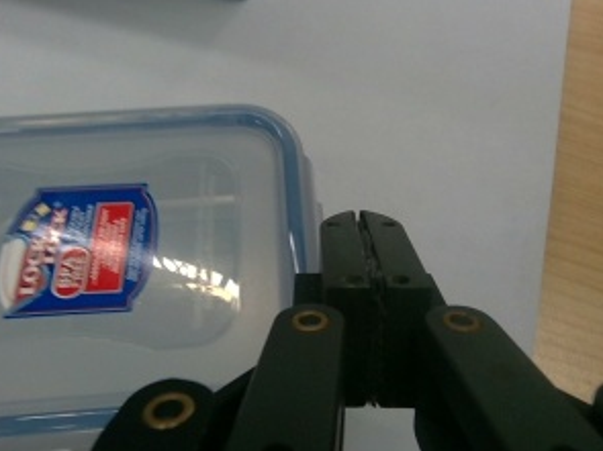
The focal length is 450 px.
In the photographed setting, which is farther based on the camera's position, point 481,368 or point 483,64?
point 483,64

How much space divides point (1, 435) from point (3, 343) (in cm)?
3.4

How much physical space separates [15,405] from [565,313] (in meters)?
0.19

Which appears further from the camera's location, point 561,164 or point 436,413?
point 561,164

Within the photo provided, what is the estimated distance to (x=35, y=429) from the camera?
0.12 metres

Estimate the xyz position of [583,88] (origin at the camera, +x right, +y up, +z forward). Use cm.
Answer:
(14.7, 7.2, 22.4)

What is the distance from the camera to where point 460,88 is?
213 mm

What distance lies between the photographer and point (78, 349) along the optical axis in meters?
0.15

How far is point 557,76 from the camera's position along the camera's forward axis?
21.7 cm

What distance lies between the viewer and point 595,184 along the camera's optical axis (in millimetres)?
199

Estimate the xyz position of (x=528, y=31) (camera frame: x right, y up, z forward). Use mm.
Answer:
(122, 104, 231)

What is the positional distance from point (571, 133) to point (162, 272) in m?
0.20

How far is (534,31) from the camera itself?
232mm

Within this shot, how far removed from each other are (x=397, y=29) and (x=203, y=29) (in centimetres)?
10.1

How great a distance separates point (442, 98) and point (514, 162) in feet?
0.15

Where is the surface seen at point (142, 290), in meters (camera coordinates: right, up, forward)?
(-0.056, -0.023, 0.160)

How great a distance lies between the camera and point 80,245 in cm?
16.8

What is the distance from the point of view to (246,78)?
21.6 cm

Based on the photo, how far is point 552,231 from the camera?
0.19 m

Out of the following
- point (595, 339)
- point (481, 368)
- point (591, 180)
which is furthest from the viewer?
point (591, 180)

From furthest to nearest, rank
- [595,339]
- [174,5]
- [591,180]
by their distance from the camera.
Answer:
[174,5]
[591,180]
[595,339]

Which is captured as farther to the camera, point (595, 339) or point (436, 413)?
point (595, 339)

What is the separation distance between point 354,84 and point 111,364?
0.519 feet
